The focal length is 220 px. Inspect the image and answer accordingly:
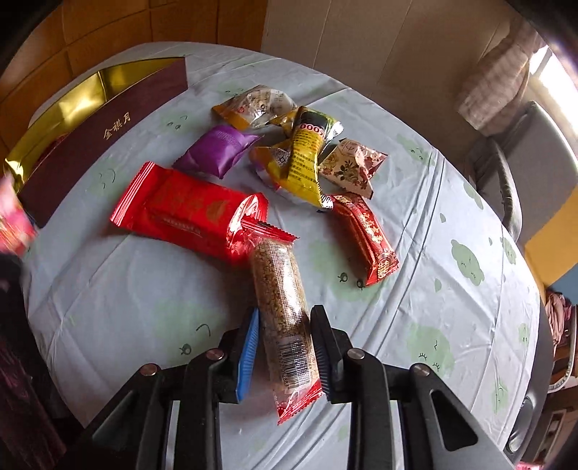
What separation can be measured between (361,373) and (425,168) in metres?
0.28

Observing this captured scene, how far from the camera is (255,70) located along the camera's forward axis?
0.27m

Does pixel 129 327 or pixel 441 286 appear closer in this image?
pixel 129 327

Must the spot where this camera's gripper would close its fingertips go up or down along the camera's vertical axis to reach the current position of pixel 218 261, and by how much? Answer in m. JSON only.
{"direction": "up", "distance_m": 0.031}

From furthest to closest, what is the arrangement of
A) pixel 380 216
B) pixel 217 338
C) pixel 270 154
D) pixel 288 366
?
pixel 380 216 > pixel 270 154 > pixel 217 338 > pixel 288 366

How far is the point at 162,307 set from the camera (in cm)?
12.6

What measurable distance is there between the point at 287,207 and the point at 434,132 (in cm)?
118.5

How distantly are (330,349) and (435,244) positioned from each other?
0.18 metres

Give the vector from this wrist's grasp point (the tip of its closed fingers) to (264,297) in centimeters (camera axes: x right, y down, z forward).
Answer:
(-1.1, -1.3, -1.2)

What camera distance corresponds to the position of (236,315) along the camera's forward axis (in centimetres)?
13.4

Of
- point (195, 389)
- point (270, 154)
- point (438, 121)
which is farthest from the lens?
point (438, 121)

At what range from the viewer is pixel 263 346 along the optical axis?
0.13m

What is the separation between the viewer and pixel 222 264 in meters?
0.14

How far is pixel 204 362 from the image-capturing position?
0.236 ft

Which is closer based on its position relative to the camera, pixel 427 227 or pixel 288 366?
pixel 288 366

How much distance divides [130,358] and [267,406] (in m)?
0.09

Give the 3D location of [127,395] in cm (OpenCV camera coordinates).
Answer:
(-5.2, 4.8, 4.9)

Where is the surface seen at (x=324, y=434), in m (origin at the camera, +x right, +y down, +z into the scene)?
(0.027, 0.121, 0.110)

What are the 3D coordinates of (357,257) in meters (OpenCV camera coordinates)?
(0.057, 0.004, 0.166)

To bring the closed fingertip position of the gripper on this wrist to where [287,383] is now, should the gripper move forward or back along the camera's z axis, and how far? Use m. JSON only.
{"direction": "back", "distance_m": 0.030}

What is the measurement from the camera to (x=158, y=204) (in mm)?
136

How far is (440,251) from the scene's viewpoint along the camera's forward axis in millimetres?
188

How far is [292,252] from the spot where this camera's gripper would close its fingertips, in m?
0.04

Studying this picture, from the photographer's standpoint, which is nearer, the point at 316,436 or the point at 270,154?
the point at 316,436

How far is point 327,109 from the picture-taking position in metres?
0.24

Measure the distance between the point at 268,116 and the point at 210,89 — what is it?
0.12m

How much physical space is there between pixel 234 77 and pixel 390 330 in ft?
1.22
